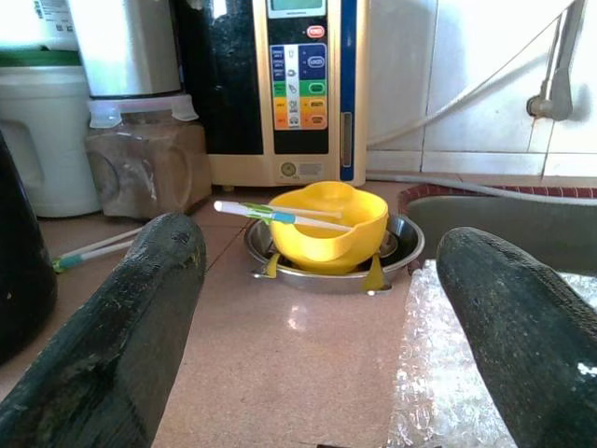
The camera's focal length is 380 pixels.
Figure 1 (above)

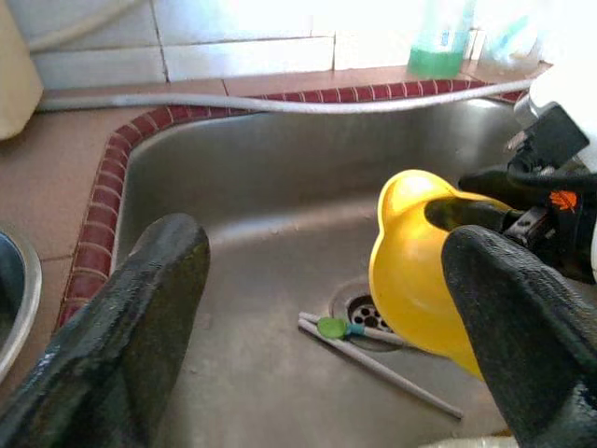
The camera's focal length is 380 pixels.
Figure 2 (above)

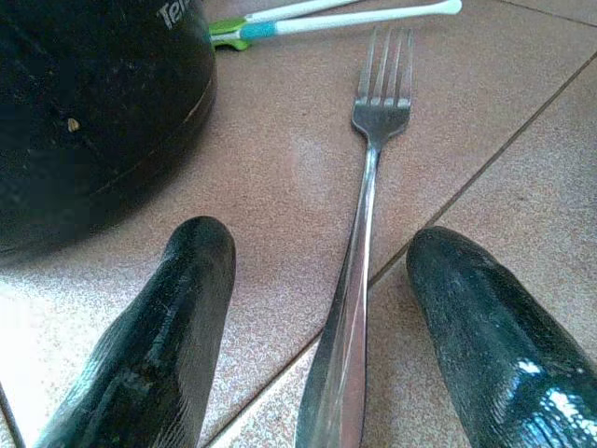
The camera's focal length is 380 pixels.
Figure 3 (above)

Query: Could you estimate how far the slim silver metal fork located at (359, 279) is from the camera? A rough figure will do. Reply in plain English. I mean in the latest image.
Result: About 0.12 m.
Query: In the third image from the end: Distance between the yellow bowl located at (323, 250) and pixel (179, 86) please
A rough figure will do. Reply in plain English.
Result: They're about 0.33 m apart.
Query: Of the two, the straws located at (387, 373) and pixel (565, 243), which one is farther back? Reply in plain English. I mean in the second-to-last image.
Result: The straws located at (387, 373) is deeper.
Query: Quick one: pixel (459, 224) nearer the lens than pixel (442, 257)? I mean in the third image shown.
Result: No
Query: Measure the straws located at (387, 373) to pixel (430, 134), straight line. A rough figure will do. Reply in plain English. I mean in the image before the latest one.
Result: Best guess: 0.27 m.
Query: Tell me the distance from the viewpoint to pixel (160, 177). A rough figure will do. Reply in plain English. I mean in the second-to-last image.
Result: I'd estimate 0.33 m.
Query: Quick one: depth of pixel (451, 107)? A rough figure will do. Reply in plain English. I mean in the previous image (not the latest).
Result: The camera is 0.42 m from pixel (451, 107).
